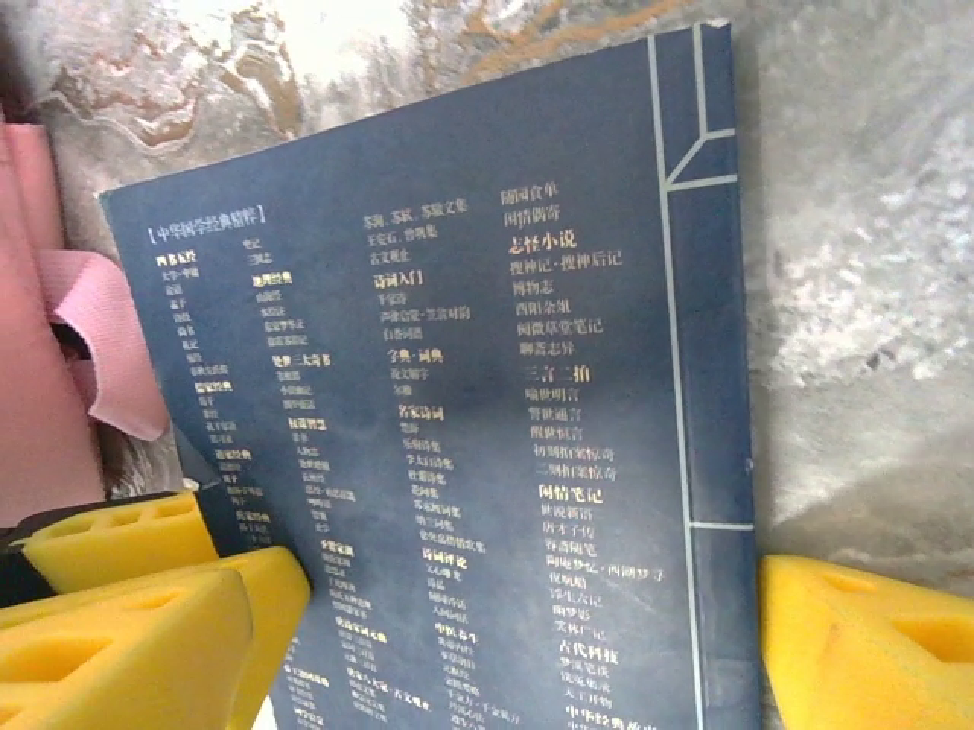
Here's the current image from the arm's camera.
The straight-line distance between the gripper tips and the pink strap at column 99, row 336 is 151 mm.
